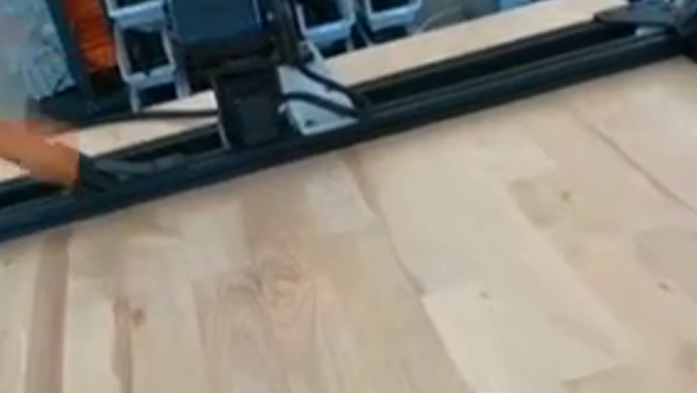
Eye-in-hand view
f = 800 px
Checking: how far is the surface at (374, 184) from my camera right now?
The camera is 631 mm from the surface at (374, 184).
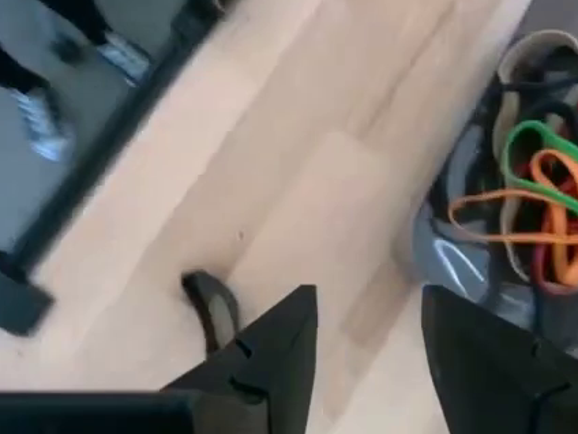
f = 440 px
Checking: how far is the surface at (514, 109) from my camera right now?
The camera is 230 mm from the surface at (514, 109).
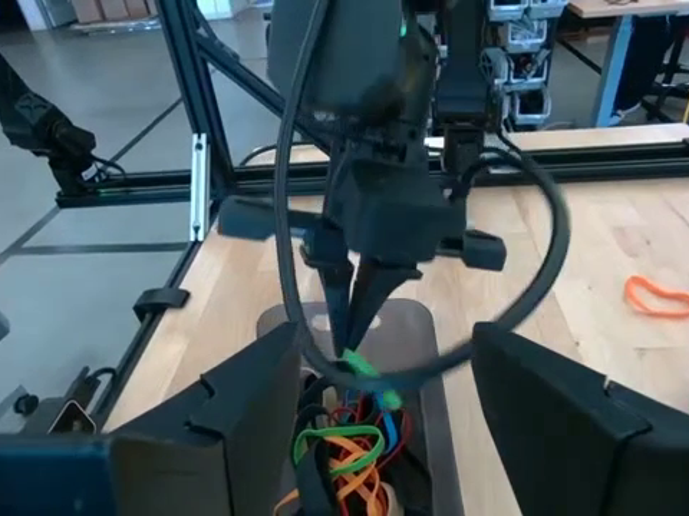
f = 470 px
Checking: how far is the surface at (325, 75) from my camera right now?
The camera is 201 mm from the surface at (325, 75).
